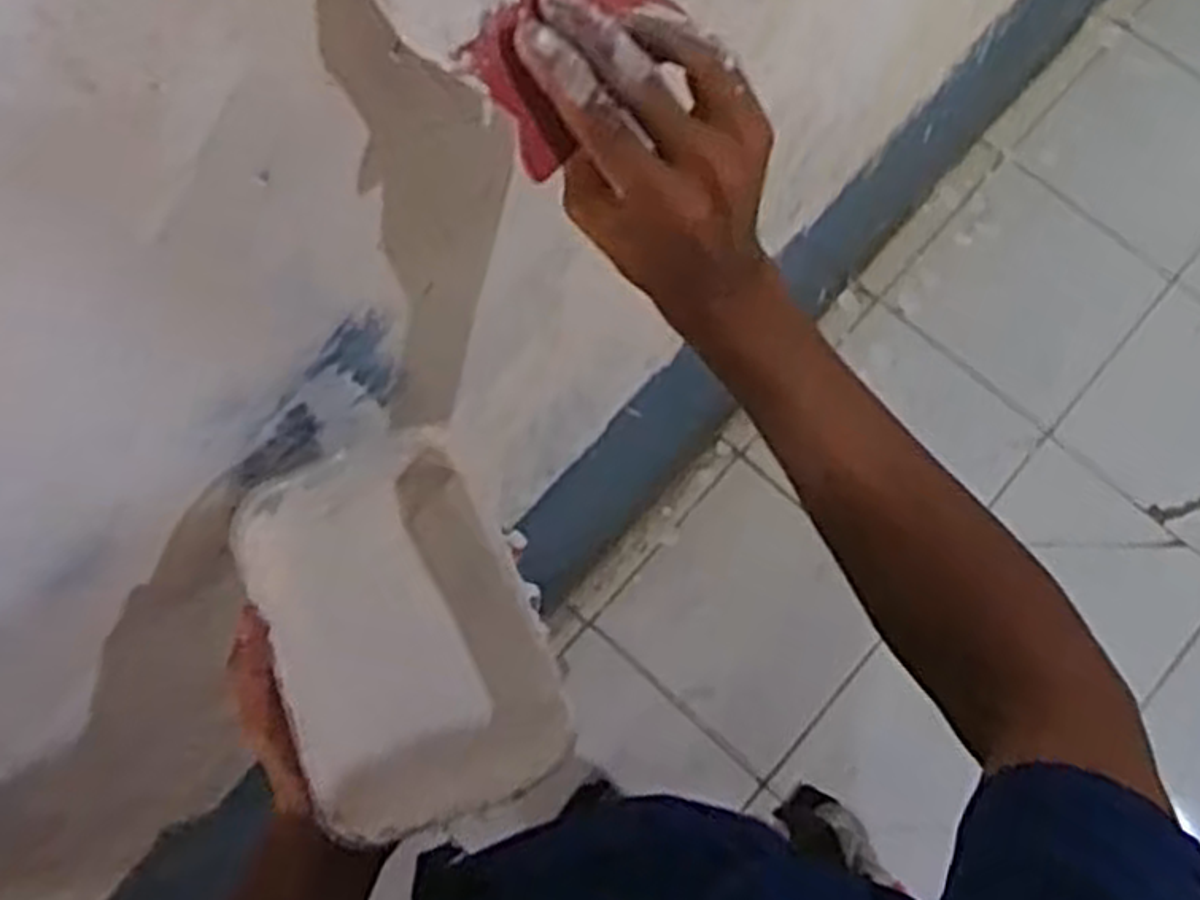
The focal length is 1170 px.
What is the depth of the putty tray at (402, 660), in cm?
55.8
